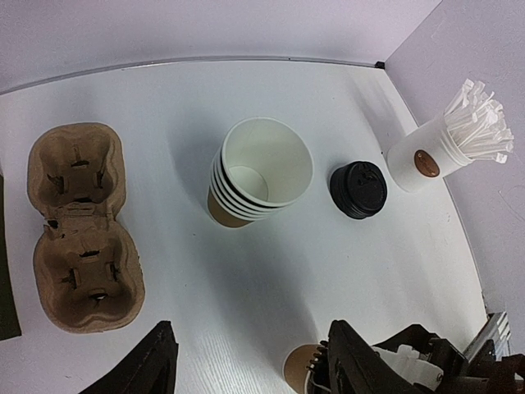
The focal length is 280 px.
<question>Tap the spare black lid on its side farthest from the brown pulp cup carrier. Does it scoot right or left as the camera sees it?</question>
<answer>left</answer>
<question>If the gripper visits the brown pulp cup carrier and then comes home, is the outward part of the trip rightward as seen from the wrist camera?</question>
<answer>no</answer>
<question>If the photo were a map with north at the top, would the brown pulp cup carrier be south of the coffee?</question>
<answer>no</answer>
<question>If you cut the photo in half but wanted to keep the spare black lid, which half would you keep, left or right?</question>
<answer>right</answer>
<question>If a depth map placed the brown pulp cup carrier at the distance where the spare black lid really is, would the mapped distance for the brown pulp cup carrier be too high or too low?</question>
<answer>too high</answer>
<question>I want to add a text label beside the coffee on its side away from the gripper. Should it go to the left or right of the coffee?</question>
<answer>right</answer>
